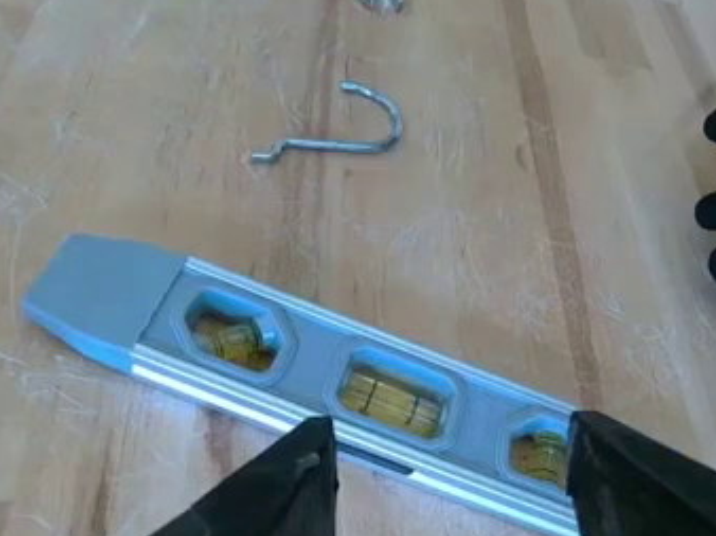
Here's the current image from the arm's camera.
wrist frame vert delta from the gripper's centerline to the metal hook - 2.7 cm up
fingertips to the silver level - 12.6 cm
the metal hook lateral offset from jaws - 3.8 cm to the left
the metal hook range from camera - 28.1 cm
